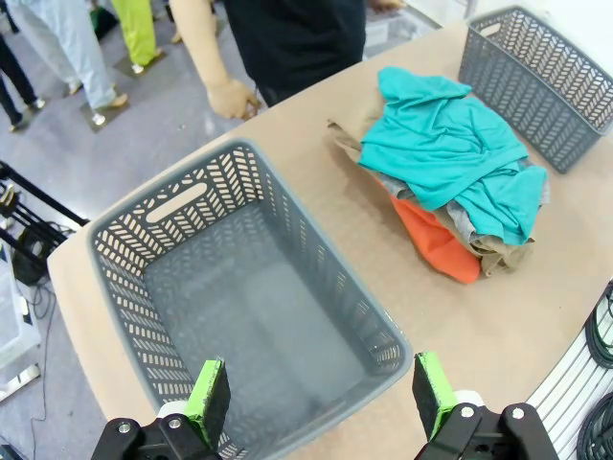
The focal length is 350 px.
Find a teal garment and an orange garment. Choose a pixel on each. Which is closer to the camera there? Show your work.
Teal garment: at (437, 139), depth ≈ 38.2 cm
Orange garment: at (437, 244), depth ≈ 42.3 cm
Compare the depths: 38.2 < 42.3
Closer: teal garment
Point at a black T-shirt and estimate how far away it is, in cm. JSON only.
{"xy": [294, 43], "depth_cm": 59.3}
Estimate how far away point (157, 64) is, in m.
1.904
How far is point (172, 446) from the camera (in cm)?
8.0
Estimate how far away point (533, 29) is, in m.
0.504
